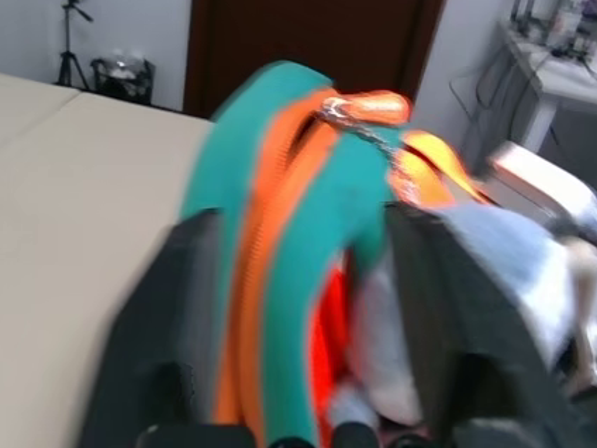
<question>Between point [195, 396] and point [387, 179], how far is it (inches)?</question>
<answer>That's roughly 5.7 in.</answer>
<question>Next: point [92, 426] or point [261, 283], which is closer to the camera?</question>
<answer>The closer one is point [92, 426].</answer>
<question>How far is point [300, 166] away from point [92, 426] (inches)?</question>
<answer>Close to 5.6 in.</answer>
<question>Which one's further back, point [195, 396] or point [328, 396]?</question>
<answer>Point [328, 396] is the more distant one.</answer>
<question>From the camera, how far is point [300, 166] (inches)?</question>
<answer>It's roughly 7.9 in from the lens.</answer>
